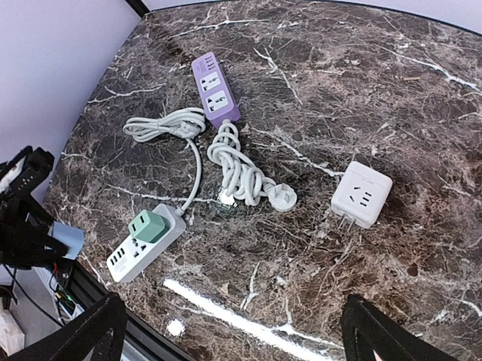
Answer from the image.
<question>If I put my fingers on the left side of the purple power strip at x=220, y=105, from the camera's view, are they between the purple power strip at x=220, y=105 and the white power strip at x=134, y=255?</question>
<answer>yes</answer>
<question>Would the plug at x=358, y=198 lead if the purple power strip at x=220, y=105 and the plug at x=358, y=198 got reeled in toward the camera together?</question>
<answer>yes</answer>
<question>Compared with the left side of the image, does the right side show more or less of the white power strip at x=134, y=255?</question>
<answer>less</answer>
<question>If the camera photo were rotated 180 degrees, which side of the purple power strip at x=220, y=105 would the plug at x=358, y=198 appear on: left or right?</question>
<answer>left</answer>
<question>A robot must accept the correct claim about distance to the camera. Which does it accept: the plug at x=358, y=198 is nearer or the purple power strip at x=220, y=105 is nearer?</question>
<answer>the plug is nearer</answer>
